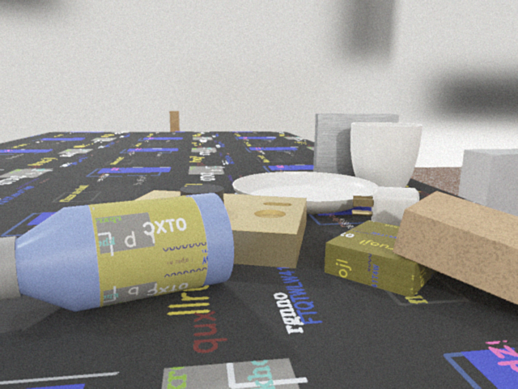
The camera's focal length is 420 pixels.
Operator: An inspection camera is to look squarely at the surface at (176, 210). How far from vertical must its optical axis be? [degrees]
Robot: 29 degrees
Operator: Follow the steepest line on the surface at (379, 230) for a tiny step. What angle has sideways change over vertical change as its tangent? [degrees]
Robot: 90 degrees
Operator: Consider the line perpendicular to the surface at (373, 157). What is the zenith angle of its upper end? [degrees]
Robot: 82 degrees
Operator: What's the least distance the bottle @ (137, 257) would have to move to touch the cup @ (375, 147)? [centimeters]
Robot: 27 cm
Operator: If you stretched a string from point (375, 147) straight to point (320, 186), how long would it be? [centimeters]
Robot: 8 cm
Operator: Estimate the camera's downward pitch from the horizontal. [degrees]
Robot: 13 degrees
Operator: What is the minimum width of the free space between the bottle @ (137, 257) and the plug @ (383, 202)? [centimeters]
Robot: 14 cm
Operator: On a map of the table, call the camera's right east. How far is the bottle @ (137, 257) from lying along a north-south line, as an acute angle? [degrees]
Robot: 63 degrees
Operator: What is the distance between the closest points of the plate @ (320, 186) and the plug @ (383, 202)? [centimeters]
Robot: 1 cm
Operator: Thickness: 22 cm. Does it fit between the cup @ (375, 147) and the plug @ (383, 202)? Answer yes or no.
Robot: no
